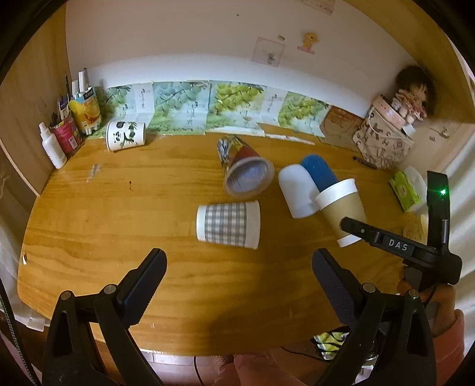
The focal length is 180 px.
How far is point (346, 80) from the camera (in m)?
0.381
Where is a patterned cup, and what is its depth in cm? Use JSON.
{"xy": [228, 224], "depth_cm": 23.6}
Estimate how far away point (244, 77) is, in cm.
39.1
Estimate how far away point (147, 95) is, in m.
0.393
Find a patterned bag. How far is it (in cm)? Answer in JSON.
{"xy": [383, 145], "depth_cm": 42.5}
